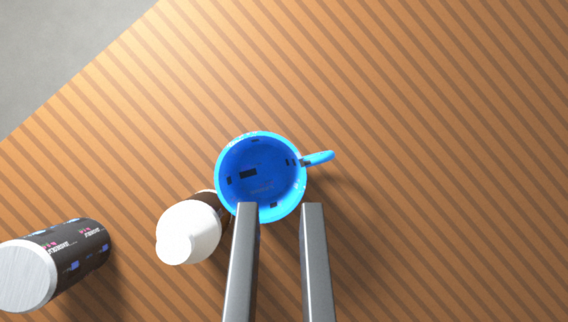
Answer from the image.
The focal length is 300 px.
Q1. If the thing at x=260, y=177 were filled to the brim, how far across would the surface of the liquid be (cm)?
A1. 8.6 cm

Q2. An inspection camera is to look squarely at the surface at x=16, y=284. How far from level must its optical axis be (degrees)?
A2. 90 degrees

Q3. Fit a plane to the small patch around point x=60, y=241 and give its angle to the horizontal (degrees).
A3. 90 degrees

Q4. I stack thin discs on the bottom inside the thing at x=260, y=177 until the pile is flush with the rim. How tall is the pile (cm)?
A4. 9.4 cm

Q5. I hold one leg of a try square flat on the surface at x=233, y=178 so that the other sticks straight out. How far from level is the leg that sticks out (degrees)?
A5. 7 degrees

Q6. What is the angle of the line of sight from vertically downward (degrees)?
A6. 3 degrees

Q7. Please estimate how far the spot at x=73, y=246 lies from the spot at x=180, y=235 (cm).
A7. 16.1 cm

